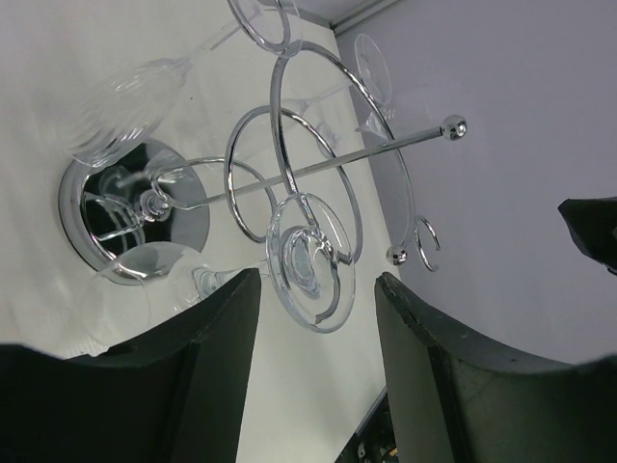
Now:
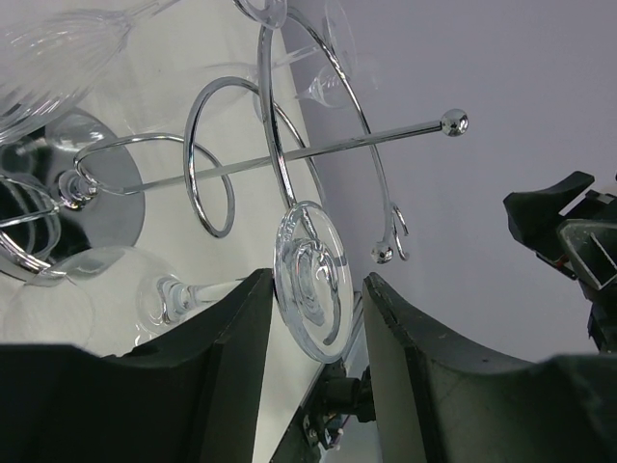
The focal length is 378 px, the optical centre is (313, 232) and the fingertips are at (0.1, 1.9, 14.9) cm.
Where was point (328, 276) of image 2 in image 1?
[327, 256]
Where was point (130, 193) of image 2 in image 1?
[194, 207]
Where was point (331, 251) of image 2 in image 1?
[330, 238]
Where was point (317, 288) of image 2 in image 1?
[314, 269]
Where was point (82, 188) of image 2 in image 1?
[157, 204]
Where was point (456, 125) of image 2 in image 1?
[455, 130]
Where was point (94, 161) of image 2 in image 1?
[171, 184]
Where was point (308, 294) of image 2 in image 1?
[302, 275]
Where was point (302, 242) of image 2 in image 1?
[297, 229]
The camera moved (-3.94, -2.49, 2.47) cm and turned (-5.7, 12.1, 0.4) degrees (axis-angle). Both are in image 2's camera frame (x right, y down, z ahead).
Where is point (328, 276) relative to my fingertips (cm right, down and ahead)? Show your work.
Same point in image 1: (327, 256)
Lens distortion: small
With the camera's turn undone = (327, 256) rotated by (5.7, -12.1, -0.4) degrees = (246, 218)
Disparity in x = 246 - 328 = -82 px
Pixels from centre = 246 - 313 = -67 px
Depth = (focal length · move right - pixels from centre · move ahead) / disparity = (378 · (-3.94) - (-67) · 2.47) / (-82) = (-1489.32 - (-165.49)) / (-82) = -1323.83 / (-82) = 16.1 cm
Right of the camera = (x - centre x) · depth / focal length = (328 - 313) · 16.1 / 378 = 0.6 cm
Down from the camera = (y - centre y) · depth / focal length = (276 - 232) · 16.1 / 378 = 1.9 cm
Offset = (right, down, depth) - fingertips = (0.6, 1.9, 16.1) - (0.1, 1.9, 14.9) = (0.5, 0.0, 1.2) cm
Between the fingers? maybe
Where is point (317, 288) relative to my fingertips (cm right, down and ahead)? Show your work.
Same point in image 1: (314, 269)
Lens distortion: small
With the camera's turn undone = (314, 269) rotated by (5.7, -12.1, -0.4) degrees = (233, 232)
Disparity in x = 233 - 317 = -84 px
Pixels from centre = 233 - 313 = -80 px
Depth = (focal length · move right - pixels from centre · move ahead) / disparity = (378 · (-3.94) - (-80) · 2.47) / (-84) = (-1489.32 - (-197.6)) / (-84) = -1291.72 / (-84) = 15.4 cm
Right of the camera = (x - centre x) · depth / focal length = (317 - 313) · 15.4 / 378 = 0.2 cm
Down from the camera = (y - centre y) · depth / focal length = (288 - 232) · 15.4 / 378 = 2.3 cm
Offset = (right, down, depth) - fingertips = (0.2, 2.3, 15.4) - (0.1, 1.9, 14.9) = (0.1, 0.4, 0.5) cm
Between the fingers? yes
